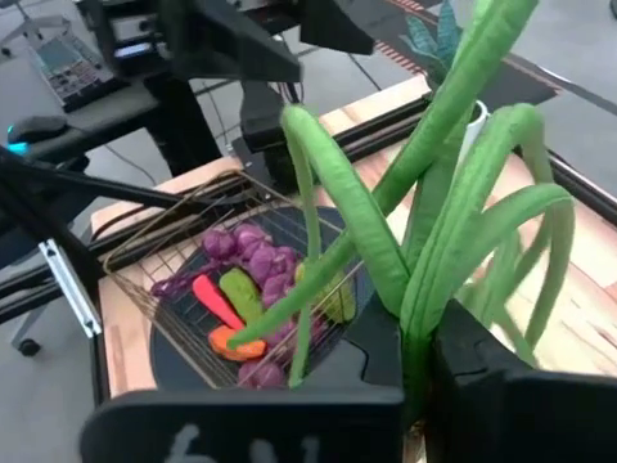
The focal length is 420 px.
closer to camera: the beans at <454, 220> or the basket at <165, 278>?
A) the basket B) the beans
B) the beans
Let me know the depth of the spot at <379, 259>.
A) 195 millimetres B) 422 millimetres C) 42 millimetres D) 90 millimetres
D) 90 millimetres
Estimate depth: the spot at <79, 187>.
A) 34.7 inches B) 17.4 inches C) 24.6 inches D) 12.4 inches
C) 24.6 inches
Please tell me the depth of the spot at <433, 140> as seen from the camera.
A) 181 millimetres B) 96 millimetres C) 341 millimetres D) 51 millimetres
B) 96 millimetres
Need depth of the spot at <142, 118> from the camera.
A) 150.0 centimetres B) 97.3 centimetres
B) 97.3 centimetres
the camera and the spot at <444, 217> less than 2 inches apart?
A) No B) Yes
A) No
